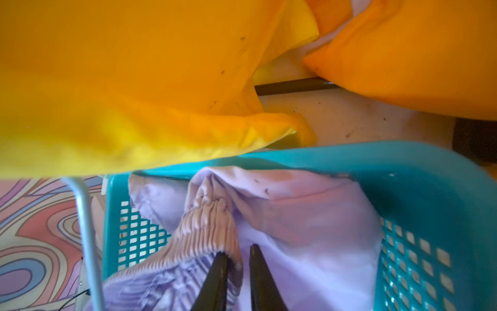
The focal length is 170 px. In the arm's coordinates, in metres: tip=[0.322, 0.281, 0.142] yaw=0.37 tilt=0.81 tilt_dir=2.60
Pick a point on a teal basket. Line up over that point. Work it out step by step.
Teal basket: pixel (409, 174)
Where the gripper would land: (241, 254)
Offset right in the image: about 0.078 m
Offset up in the image: about 0.041 m
Image right, in the arm's axes = (cos(yaw), sin(yaw)) = (cos(0.37), sin(0.37)) = (0.932, 0.362)
Image up, in the arm's axes = (-sin(yaw), cos(yaw)) = (-0.362, 0.932)
Move = offset right * image right + offset up * image up = 0.078 * (0.932, 0.362) + 0.041 * (-0.362, 0.932) = (0.058, 0.066) m
New position = tip + move = (0.322, 0.281) + (0.058, 0.066) = (0.380, 0.347) m
Distance to move = sqrt(0.058^2 + 0.066^2) = 0.088 m
Lined up before moving (within 0.02 m)? 0.088 >= 0.02, so no
